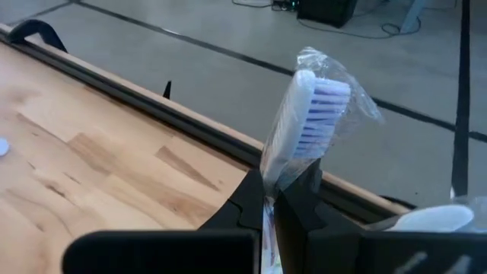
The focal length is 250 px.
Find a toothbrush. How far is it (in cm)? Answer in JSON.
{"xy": [316, 99], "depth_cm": 7.6}
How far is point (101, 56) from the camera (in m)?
2.02
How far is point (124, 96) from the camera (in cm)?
37.8
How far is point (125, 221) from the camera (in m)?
0.27
